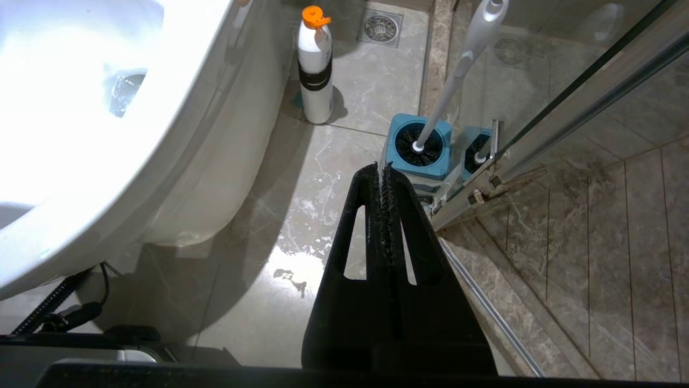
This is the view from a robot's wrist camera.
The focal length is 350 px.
How far does the camera sit from pixel (434, 111)? Report lengths in millimetres. Tell me briefly.
Answer: Pixel (434, 111) lies at roughly 472 millimeters from the camera.
Could you estimate how far pixel (48, 121) is from the camera? Report lengths in millimetres. Answer in a sentence.
Answer: From the look of it, pixel (48, 121) is 471 millimeters from the camera.
What is the distance between the camera and pixel (566, 116)? Report lengths in millimetres. Tell me briefly.
Answer: Along the camera's viewing axis, pixel (566, 116) is 264 millimeters out.
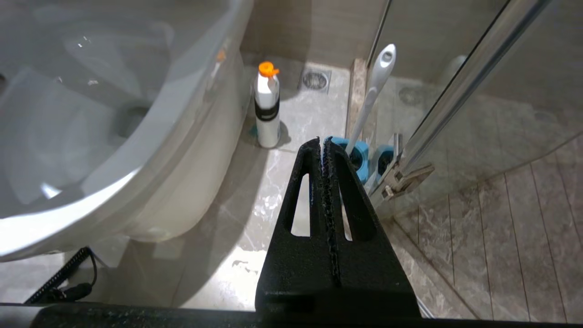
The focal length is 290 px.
How far does the camera sit from pixel (560, 229)? Report lengths in millimetres. Tell me briefly.
Answer: Pixel (560, 229) lies at roughly 747 millimeters from the camera.
Could you estimate how far pixel (117, 281) is from the camera? Report lengths in millimetres. Answer in a sentence.
Answer: From the look of it, pixel (117, 281) is 669 millimeters from the camera.
What is the distance between the camera and pixel (44, 228)? Report lengths in millimetres. Tell me briefly.
Answer: Along the camera's viewing axis, pixel (44, 228) is 312 millimeters out.
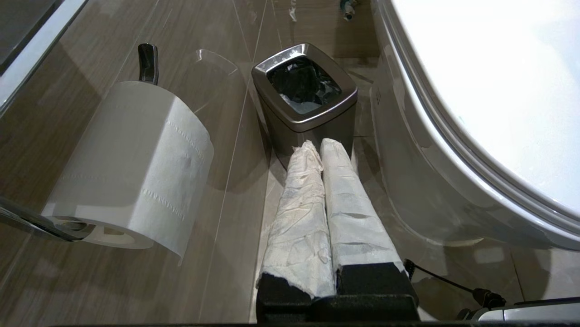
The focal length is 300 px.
How far does the camera sit from pixel (171, 264)? Report lengths in millimetres. Tell me briefly.
Answer: Pixel (171, 264) lies at roughly 369 millimeters from the camera.
Could you estimate how far pixel (175, 212) is from the camera? Report lengths in millimetres. Answer in a sentence.
Answer: From the look of it, pixel (175, 212) is 203 millimeters from the camera.
What is the distance between the camera and pixel (139, 153)? Report lengths in millimetres. Tell me briefly.
Answer: Along the camera's viewing axis, pixel (139, 153) is 184 millimeters out.
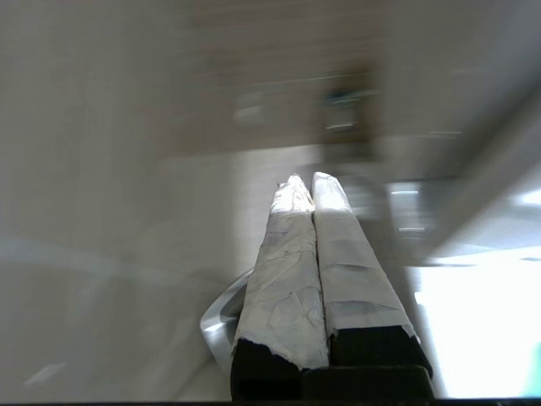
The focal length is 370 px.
How far does the camera sit from pixel (208, 250)? Report lengths in millimetres. Tell me briefly.
Answer: Pixel (208, 250) lies at roughly 586 millimeters from the camera.
Could you estimate how far pixel (111, 311) is from the camera? Report lengths in millimetres. Answer in a sentence.
Answer: From the look of it, pixel (111, 311) is 298 millimeters from the camera.
What is the distance between the camera and pixel (131, 75)? Report lengths in millimetres. Tell me briefly.
Answer: Along the camera's viewing axis, pixel (131, 75) is 355 millimeters out.
